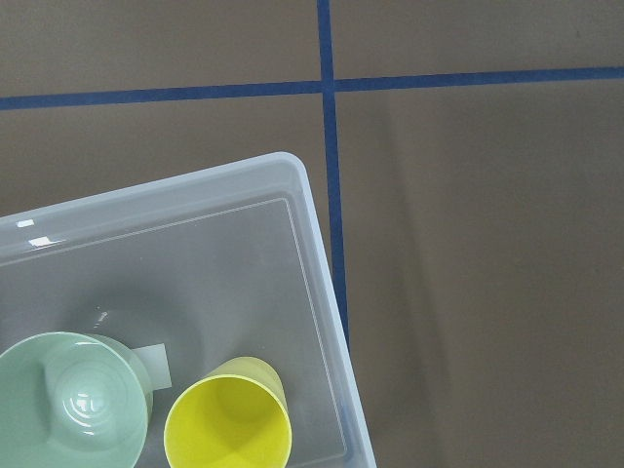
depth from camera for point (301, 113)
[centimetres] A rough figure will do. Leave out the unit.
36
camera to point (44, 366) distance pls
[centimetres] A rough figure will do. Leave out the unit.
34
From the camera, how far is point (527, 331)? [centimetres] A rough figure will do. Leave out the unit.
36
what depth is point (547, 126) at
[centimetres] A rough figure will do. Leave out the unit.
36
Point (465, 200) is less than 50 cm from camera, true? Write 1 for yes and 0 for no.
1
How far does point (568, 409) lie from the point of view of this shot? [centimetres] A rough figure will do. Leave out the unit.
36
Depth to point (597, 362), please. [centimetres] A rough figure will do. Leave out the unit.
36
